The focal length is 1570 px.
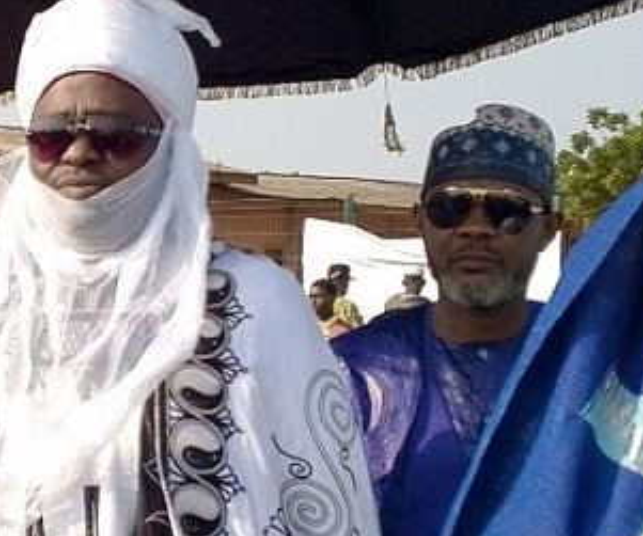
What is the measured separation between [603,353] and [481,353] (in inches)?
32.1

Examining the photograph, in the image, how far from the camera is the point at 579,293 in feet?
8.70

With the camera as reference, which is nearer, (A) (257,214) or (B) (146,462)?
(B) (146,462)

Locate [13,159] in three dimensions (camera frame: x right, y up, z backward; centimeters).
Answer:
(-59, 21, -297)

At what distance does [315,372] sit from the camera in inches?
107

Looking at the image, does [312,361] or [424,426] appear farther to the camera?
[424,426]

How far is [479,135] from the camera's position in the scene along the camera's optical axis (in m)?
3.59

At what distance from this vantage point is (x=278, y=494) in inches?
103

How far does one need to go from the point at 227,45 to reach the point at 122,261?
1947mm

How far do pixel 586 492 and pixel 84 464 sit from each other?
83cm

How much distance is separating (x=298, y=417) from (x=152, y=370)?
26 centimetres

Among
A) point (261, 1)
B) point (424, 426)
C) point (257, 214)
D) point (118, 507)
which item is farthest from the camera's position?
point (257, 214)

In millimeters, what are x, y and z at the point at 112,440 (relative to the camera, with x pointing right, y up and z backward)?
(-350, -290, -2610)

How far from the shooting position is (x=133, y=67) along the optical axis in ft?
9.07

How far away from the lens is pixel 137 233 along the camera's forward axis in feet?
9.04

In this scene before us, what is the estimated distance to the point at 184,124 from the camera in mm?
2876

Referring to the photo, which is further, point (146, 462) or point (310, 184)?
point (310, 184)

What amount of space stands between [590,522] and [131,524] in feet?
2.48

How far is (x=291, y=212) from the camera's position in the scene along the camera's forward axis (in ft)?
66.0

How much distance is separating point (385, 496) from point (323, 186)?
2663 centimetres

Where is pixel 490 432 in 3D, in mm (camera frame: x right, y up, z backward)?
(287, -280, -2681)

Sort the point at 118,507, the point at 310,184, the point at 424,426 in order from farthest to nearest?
the point at 310,184 > the point at 424,426 > the point at 118,507

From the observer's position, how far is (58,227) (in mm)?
2728
